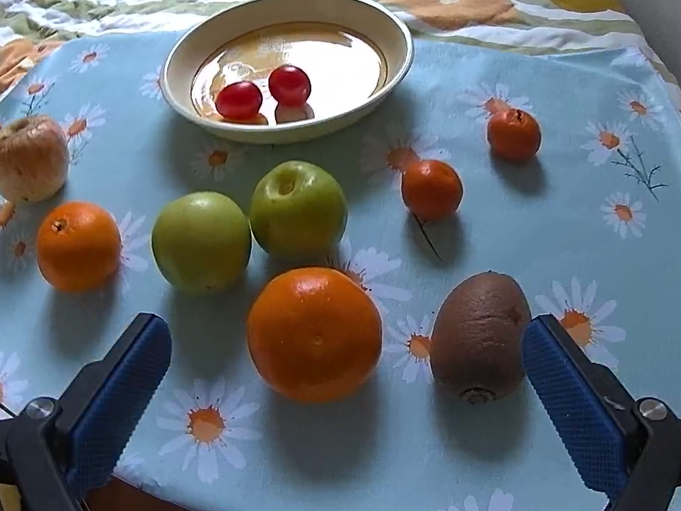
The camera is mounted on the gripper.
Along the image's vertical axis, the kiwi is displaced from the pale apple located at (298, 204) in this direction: down.
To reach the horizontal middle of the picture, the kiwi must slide left.
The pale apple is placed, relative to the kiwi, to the left in this shot.
